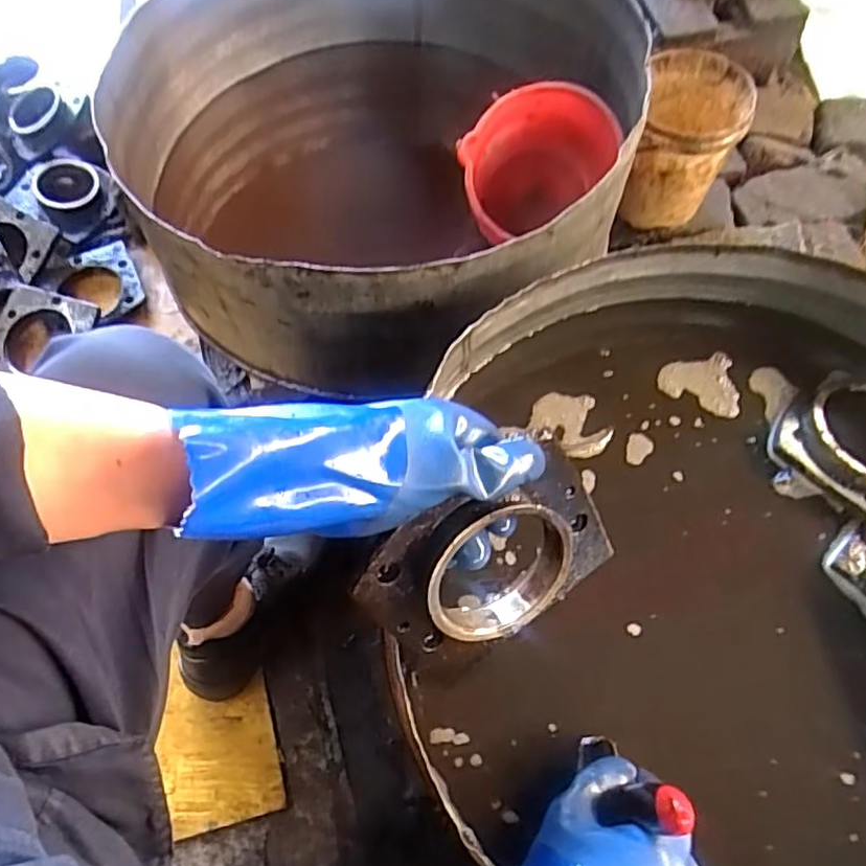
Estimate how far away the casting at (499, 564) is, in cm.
43.0
